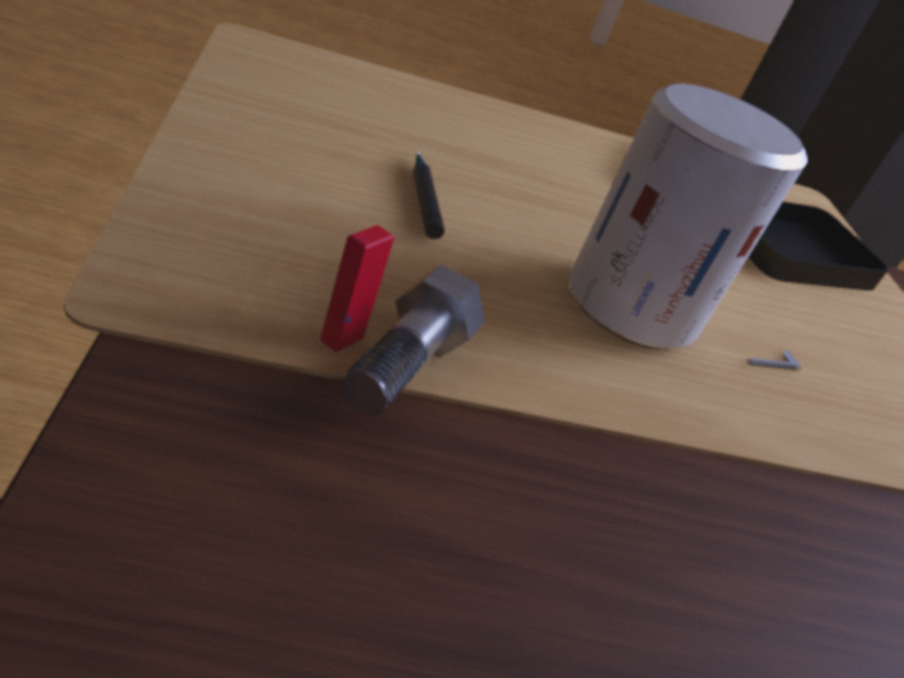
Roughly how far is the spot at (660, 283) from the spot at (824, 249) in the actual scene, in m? 0.26 meters.
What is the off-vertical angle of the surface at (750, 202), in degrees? 0 deg.
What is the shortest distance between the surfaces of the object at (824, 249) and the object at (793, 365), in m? 0.09 meters.
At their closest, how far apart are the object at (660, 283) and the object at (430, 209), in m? 0.07 meters.
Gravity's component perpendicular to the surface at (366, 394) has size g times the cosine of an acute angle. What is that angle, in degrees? 90 deg.
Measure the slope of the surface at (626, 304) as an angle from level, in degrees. 90 deg.
